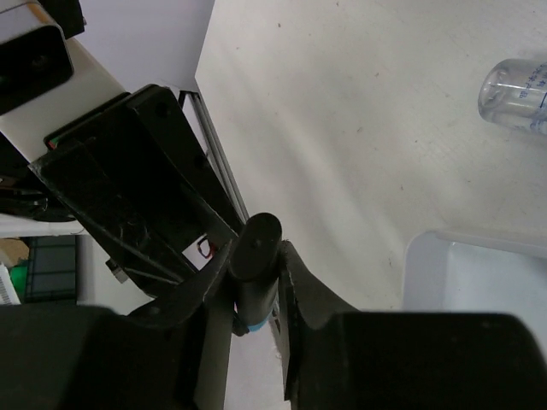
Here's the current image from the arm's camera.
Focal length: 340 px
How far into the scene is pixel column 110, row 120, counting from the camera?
approx. 165 mm
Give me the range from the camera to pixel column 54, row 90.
approx. 164 mm
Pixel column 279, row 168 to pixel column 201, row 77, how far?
approx. 357 mm
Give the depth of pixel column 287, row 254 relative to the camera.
approx. 127 mm
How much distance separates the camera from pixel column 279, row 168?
approx. 394 mm
